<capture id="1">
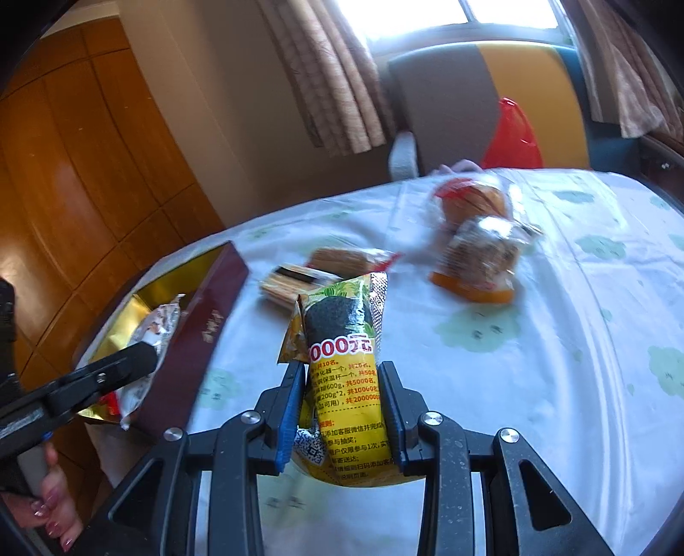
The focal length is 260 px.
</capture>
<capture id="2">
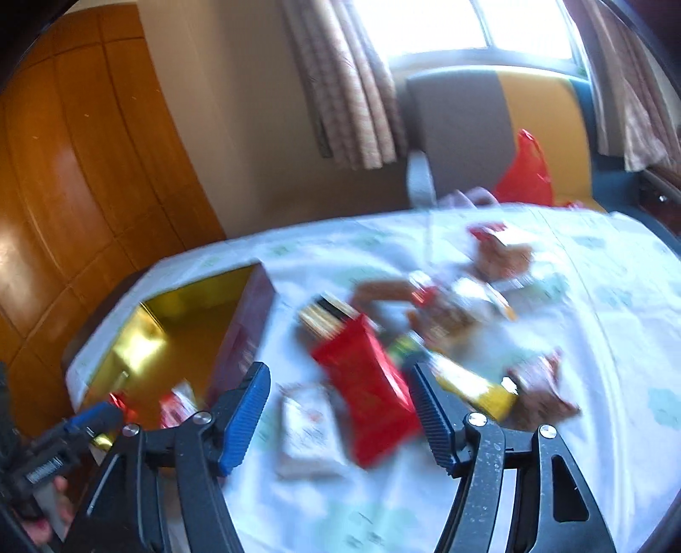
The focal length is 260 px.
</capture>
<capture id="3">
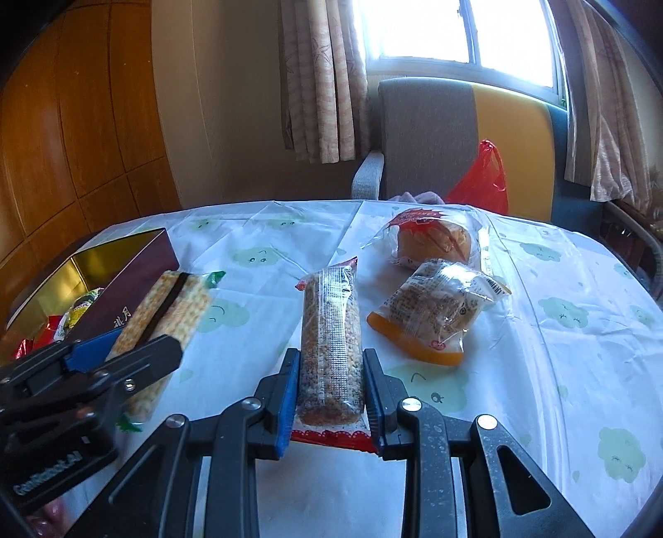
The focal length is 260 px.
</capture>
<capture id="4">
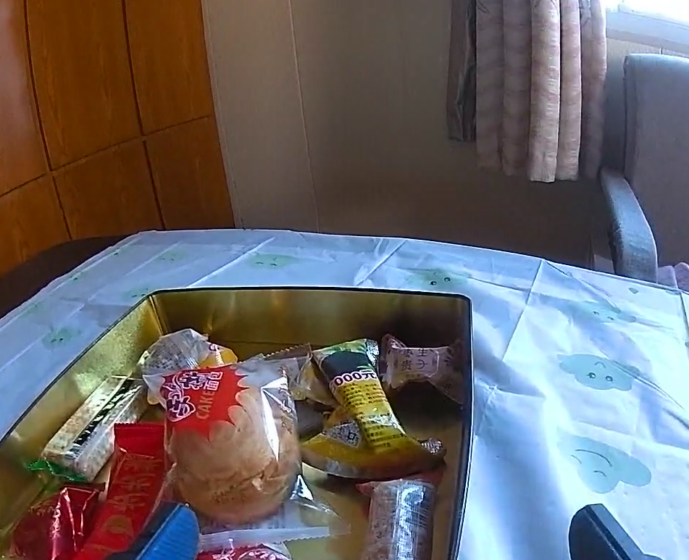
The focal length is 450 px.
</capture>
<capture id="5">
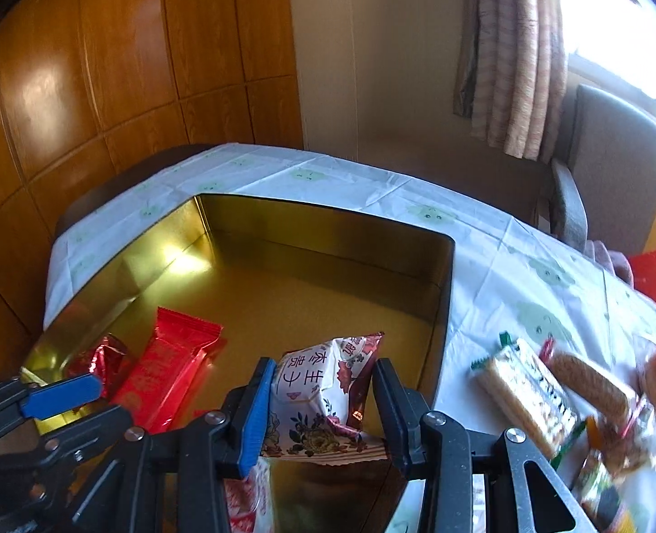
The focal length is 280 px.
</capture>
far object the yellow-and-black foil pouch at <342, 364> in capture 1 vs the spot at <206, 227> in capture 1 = the spot at <206, 227> in capture 1
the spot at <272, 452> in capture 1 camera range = 6.5 cm
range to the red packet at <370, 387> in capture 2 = 17.5 cm
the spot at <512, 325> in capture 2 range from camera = 20.5 cm
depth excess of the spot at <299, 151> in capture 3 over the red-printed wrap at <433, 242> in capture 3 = 79.6 cm
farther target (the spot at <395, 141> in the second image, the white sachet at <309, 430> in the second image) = the spot at <395, 141> in the second image
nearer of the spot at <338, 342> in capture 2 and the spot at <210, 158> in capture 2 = the spot at <338, 342> in capture 2
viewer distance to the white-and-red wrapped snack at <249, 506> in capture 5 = 9.4 cm
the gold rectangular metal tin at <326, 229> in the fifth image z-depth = 25.2 cm
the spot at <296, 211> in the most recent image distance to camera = 25.5 cm
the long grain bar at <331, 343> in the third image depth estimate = 11.0 cm
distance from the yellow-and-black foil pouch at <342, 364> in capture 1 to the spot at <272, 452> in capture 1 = 4.5 cm
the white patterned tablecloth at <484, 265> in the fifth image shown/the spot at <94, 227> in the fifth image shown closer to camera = the white patterned tablecloth at <484, 265> in the fifth image shown
